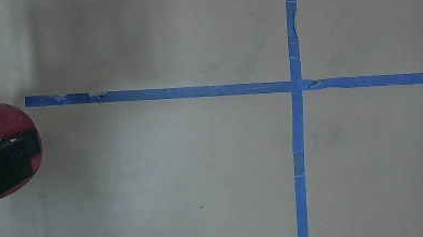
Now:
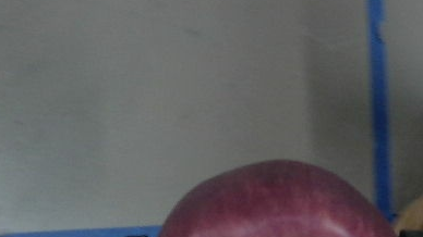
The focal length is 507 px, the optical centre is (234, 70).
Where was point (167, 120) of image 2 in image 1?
[420, 7]
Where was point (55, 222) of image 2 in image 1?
[352, 71]
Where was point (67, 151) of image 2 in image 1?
[358, 28]
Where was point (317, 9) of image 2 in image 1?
out of view
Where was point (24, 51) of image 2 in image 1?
out of view
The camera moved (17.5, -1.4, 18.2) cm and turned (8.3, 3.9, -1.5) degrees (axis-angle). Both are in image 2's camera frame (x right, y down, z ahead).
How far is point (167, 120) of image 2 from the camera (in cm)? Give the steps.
Same point in image 1: (420, 7)
Lens distortion: small
With the camera's turn undone = (420, 7) rotated by (-8.3, -3.9, 1.5) degrees = (381, 86)
Parallax in x = 381 - 167 = 214 px
Pixels from centre = 381 - 234 = 147 px
Depth = (focal length × move right - pixels from centre × move ahead) / parallax = (507 × 17.5 - 147 × 18.2) / 214 = (8872.5 - 2675.4) / 214 = 6197.1 / 214 = 29.0 cm
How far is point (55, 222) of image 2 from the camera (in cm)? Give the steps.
Same point in image 1: (352, 71)
Lens distortion: small
With the camera's turn undone = (352, 71) rotated by (-8.3, -3.9, 1.5) degrees = (316, 147)
Parallax in x = 316 - 55 = 261 px
Pixels from centre = 316 - 234 = 82 px
Depth = (focal length × move right - pixels from centre × move ahead) / parallax = (507 × 17.5 - 82 × 18.2) / 261 = (8872.5 - 1492.4) / 261 = 7380.1 / 261 = 28.3 cm
